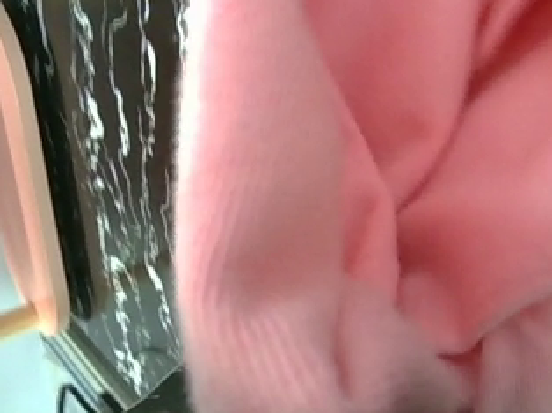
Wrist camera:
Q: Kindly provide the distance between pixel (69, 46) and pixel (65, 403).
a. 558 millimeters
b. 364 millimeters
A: a.
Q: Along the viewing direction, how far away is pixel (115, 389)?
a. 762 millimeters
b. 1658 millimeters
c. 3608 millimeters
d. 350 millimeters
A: a.
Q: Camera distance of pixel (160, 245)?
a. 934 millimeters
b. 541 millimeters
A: b.
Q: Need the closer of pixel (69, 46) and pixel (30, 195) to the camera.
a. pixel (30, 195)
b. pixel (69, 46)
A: b.
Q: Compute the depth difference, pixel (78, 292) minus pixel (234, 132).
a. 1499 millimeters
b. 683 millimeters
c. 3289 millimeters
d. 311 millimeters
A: b.
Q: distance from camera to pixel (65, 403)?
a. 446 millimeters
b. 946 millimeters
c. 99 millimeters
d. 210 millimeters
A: b.
